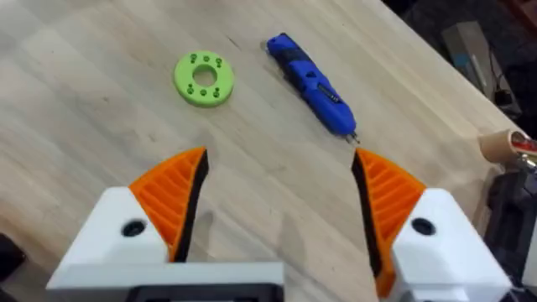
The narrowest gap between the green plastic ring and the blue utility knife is 7.5 cm.
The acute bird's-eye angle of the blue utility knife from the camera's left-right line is 50°.
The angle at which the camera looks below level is 69°.
